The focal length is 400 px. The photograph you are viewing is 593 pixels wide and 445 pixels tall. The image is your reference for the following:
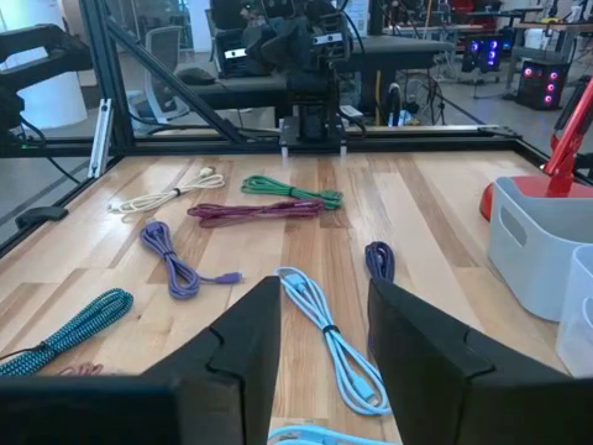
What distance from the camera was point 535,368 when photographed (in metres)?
0.062

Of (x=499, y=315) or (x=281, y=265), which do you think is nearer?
(x=499, y=315)

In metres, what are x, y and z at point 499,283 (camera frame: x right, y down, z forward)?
(0.193, 0.058, 0.388)

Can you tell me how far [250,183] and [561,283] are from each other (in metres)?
0.407

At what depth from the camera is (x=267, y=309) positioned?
85 millimetres

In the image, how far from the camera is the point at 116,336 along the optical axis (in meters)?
0.330

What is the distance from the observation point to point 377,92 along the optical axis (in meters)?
1.397

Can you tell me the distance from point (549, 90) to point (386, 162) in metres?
4.349

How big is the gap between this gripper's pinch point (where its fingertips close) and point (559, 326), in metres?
0.279

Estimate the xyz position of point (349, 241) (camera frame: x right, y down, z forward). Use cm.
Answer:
(5.9, 2.2, 46.4)

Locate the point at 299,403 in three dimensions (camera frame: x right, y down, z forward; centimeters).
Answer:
(0.2, 12.3, 27.2)

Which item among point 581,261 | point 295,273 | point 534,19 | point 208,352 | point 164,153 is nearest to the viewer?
point 208,352

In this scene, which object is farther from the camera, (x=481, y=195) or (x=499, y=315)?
(x=481, y=195)

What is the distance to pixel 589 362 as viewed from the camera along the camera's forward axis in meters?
0.272

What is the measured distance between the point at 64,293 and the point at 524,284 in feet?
1.388

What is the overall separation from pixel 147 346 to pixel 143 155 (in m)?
0.517

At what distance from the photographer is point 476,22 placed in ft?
15.860

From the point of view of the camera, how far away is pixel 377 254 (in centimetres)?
42.1

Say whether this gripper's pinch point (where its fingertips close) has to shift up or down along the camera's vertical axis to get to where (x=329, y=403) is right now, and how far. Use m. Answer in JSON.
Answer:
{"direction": "down", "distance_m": 0.103}

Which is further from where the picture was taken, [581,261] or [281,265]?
[281,265]

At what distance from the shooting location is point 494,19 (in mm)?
4771

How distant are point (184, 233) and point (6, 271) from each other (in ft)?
0.619

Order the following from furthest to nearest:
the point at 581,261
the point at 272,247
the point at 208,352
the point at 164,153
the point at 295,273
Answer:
the point at 164,153 > the point at 272,247 > the point at 295,273 > the point at 581,261 > the point at 208,352

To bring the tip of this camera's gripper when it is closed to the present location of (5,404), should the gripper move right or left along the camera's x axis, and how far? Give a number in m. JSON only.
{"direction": "left", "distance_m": 0.034}

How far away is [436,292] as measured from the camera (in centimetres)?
37.9

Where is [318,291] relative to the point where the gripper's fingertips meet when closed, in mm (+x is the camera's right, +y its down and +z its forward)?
(12, 44, 266)

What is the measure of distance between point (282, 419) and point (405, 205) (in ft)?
1.171
